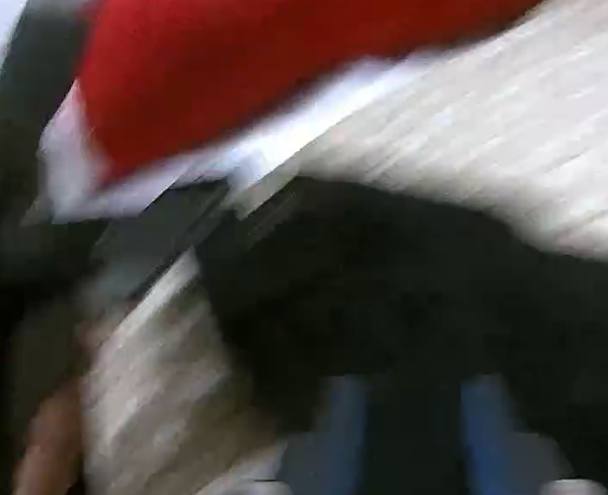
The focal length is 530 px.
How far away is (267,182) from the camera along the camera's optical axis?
0.390 meters

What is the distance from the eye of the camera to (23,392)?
16.4 centimetres

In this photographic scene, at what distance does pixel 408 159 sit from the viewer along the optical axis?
0.340 m

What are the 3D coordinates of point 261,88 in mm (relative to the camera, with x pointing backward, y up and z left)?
(-487, 147, 43)

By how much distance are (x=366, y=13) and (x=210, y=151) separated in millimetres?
191

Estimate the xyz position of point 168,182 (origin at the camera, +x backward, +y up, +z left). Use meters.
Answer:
(-0.446, 0.055, 0.117)

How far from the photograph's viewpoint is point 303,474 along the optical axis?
0.090m

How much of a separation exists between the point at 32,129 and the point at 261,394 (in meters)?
0.142

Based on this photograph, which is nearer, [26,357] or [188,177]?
[26,357]

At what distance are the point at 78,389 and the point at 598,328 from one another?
197 millimetres

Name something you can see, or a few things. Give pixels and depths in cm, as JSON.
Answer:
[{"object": "black pants", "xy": [573, 318], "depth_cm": 18.8}]

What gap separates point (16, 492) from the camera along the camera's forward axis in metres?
0.154

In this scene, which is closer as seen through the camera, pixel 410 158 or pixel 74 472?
pixel 74 472

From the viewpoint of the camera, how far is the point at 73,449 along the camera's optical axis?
174mm

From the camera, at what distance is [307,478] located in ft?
0.294

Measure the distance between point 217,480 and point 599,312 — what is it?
0.167 m

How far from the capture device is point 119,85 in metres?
0.439

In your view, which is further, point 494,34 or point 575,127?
point 494,34
